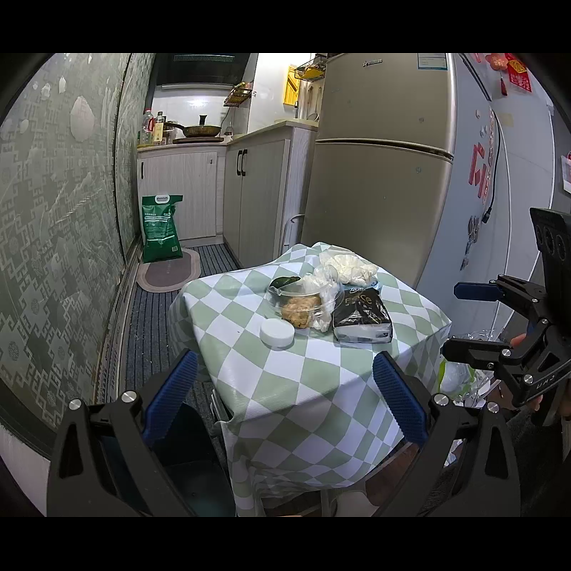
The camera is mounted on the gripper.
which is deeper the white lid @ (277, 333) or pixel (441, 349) The white lid @ (277, 333).
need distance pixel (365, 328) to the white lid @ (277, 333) 0.077 meters.
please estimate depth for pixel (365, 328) 0.178 meters.
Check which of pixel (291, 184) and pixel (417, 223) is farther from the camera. Pixel (291, 184).
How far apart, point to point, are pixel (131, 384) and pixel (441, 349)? 0.775 meters.
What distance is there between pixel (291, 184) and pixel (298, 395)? 0.626 meters.
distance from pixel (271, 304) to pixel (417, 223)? 0.297 meters.
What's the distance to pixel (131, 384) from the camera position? 0.530 meters.
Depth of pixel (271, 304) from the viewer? 0.241 meters.
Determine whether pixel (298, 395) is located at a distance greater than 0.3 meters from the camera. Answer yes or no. No.
